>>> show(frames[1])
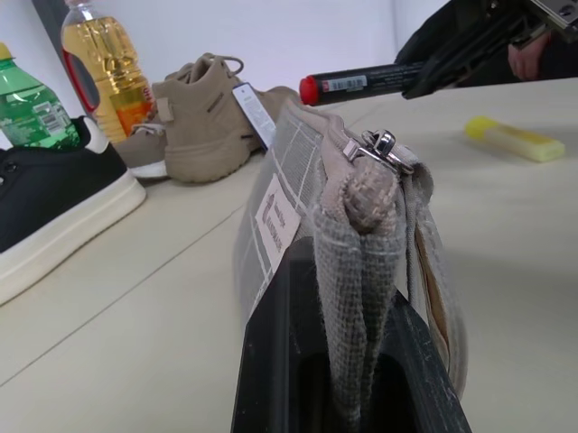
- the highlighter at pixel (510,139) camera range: 34.5 centimetres
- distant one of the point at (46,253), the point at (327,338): The point at (46,253)
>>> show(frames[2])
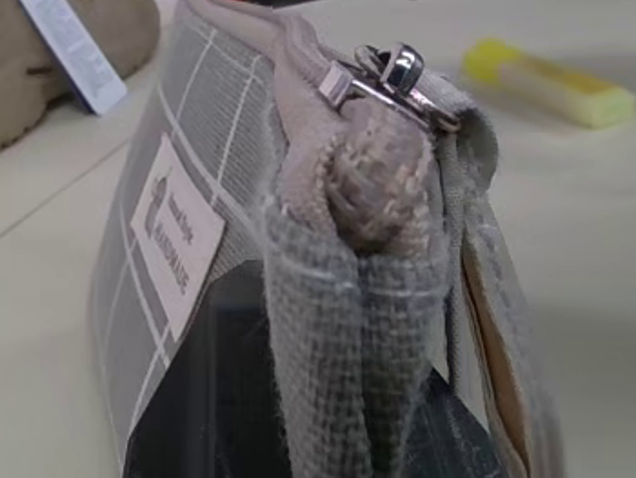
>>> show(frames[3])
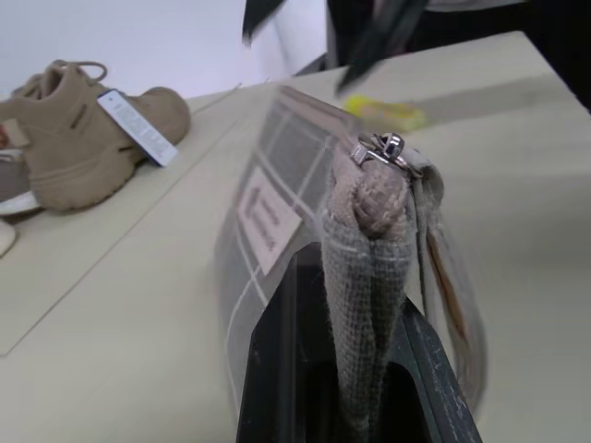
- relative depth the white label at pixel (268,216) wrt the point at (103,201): -26.0 centimetres
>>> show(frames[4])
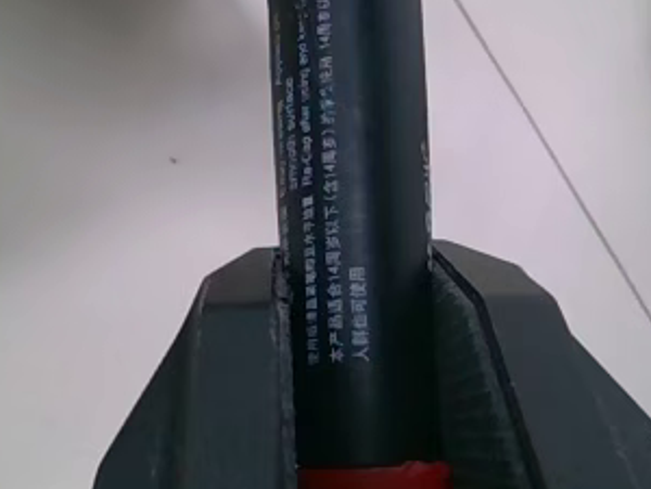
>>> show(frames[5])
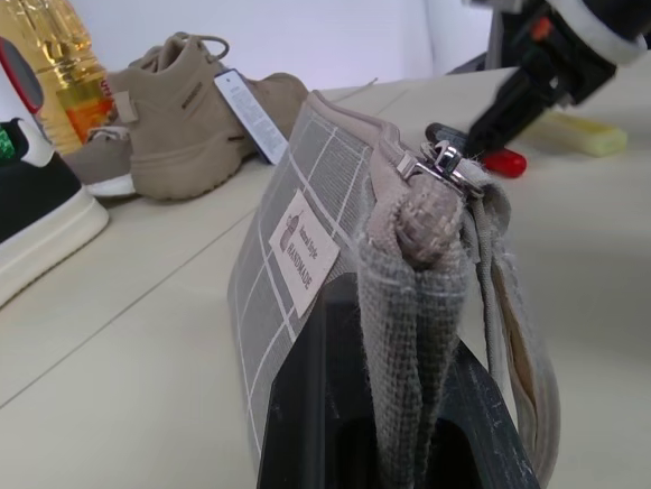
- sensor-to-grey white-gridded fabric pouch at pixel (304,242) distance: 15.7 centimetres
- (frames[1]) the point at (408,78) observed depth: 22.4 centimetres
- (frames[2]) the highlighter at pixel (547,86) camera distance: 38.7 centimetres
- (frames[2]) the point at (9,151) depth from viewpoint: 42.0 centimetres
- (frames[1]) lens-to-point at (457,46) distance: 20.9 centimetres
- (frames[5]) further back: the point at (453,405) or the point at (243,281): The point at (243,281)
